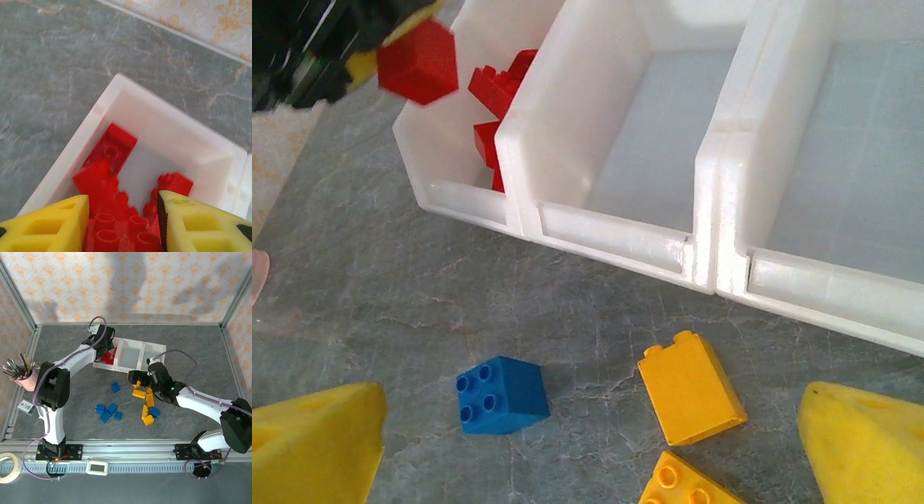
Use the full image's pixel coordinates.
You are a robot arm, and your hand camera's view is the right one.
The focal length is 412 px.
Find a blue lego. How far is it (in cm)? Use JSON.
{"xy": [502, 395], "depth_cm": 21.2}
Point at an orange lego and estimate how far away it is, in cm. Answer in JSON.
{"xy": [691, 386], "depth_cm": 17.7}
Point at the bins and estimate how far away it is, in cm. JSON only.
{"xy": [614, 237], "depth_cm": 21.4}
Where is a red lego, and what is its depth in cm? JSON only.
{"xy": [417, 60], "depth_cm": 17.5}
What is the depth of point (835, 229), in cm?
20.1
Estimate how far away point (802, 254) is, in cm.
20.4
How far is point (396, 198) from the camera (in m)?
0.40
